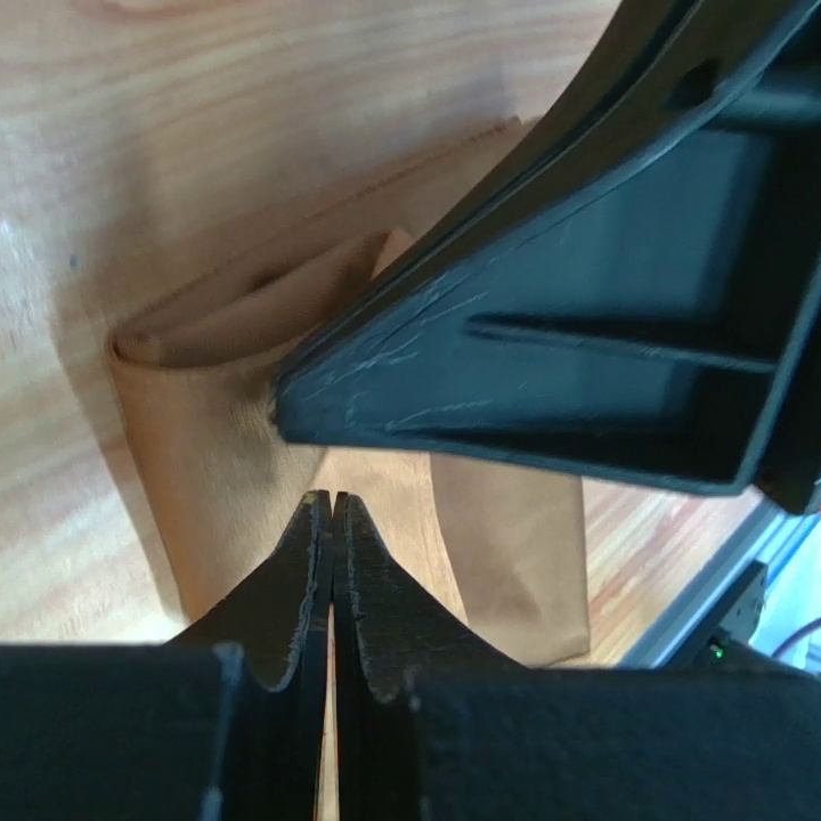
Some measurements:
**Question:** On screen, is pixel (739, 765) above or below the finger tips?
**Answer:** Pixel (739, 765) appears below the finger tips in the photo.

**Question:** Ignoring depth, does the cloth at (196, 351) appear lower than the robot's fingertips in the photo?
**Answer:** No.

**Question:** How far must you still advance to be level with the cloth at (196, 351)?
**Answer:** Still 31mm.

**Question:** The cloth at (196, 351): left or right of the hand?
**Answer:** I'm going with left.

